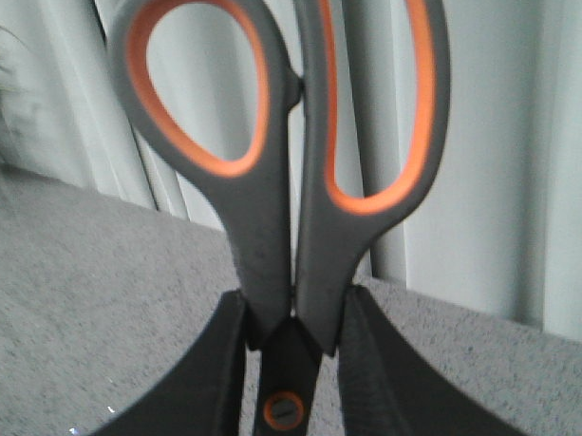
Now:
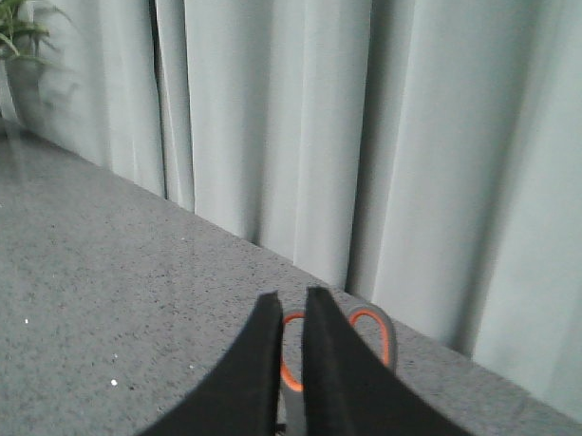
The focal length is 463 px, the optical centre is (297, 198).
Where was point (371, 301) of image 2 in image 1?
[406, 282]
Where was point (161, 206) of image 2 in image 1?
[152, 219]
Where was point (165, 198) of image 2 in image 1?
[156, 209]
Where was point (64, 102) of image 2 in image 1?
[30, 126]
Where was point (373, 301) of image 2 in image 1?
[408, 282]
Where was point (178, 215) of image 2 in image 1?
[171, 225]
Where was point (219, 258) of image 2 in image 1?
[223, 266]
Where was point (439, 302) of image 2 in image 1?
[488, 271]
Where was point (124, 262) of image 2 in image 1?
[116, 292]
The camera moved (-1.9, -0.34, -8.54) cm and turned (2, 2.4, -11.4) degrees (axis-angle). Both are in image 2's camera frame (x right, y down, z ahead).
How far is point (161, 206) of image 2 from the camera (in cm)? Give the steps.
Same point in image 1: (152, 219)
Lens distortion: small
Corrected for the turn = (152, 219) rotated by (-2, -2.4, 11.4) degrees = (127, 204)
Parallax in x = 127 − 161 = -34 px
Pixels from centre = 127 − 297 = -170 px
Depth = (focal length × move right − pixels from centre × move ahead) ÷ parallax = (463 × (-1.9) − (-170) × (-8.54)) ÷ (-34) = (-879.7 − 1451.8) ÷ (-34) = -2331.5 ÷ (-34) = 68.6 cm
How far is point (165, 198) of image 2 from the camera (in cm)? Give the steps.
Same point in image 1: (156, 209)
Lens distortion: small
Corrected for the turn = (156, 209) rotated by (-2, -2.4, 11.4) degrees = (134, 195)
Parallax in x = 134 − 165 = -31 px
Pixels from centre = 134 − 297 = -163 px
Depth = (focal length × move right − pixels from centre × move ahead) ÷ parallax = (463 × (-1.9) − (-163) × (-8.54)) ÷ (-31) = (-879.7 − 1392.02) ÷ (-31) = -2271.72 ÷ (-31) = 73.3 cm
